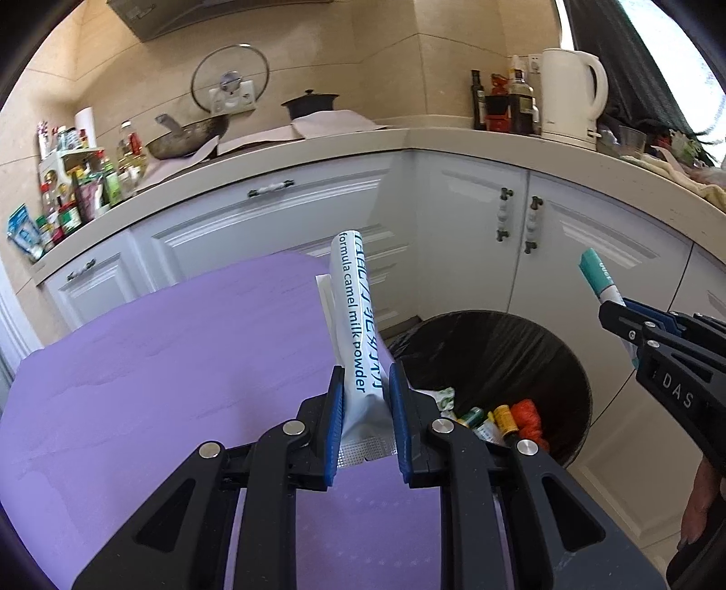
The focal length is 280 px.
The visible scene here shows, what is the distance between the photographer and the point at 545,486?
0.051 metres

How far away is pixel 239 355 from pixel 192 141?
0.739 m

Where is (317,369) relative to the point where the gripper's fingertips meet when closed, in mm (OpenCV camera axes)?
(-42, 19, 99)

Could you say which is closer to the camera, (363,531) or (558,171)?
(363,531)

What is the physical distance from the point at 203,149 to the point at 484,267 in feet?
2.610

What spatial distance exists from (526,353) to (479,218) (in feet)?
1.209

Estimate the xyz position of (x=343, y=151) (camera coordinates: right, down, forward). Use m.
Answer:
(-0.059, -0.386, 0.623)

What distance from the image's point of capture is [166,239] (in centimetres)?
54.9

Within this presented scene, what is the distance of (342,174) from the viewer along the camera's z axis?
2.194ft

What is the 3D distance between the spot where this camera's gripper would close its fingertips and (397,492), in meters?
0.082

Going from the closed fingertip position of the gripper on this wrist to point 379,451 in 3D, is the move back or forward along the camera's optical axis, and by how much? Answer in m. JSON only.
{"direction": "back", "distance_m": 0.024}

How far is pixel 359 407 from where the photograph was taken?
0.343 ft

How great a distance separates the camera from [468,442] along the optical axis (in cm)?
6.9

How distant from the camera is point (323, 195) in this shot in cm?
68.0

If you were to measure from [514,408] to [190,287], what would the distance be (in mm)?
511

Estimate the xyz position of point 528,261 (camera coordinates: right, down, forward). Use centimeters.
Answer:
(33.4, -9.0, 50.2)

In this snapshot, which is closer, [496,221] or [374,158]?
[496,221]

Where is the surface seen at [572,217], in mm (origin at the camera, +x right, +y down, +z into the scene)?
(357, -153, 369)

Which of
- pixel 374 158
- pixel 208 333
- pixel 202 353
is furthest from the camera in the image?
pixel 374 158

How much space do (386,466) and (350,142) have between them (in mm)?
689

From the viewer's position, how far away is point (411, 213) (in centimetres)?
81.8

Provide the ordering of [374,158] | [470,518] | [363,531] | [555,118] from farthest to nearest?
[374,158], [555,118], [363,531], [470,518]

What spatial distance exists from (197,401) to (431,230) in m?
0.744

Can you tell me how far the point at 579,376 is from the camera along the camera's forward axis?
264 mm

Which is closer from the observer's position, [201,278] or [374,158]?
[201,278]

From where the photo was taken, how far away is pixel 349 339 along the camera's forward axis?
0.118m

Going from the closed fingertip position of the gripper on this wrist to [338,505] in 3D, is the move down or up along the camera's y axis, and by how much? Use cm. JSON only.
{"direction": "down", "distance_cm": 8.7}
